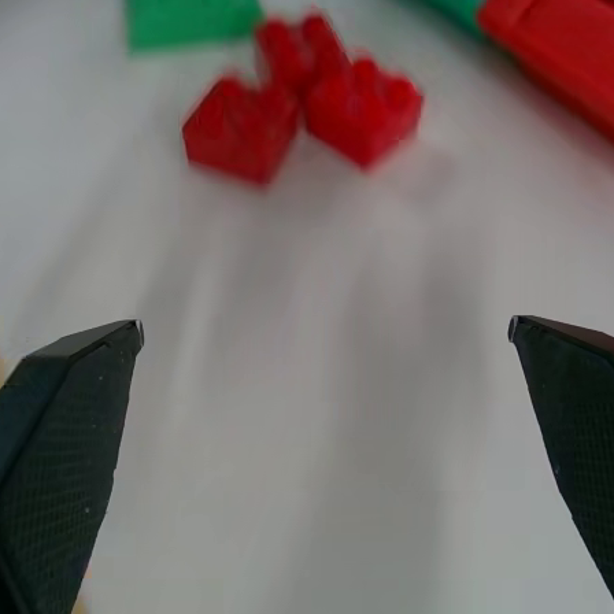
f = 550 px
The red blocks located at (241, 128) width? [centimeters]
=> 3.5 cm
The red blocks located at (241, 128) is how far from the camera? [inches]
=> 7.2 in
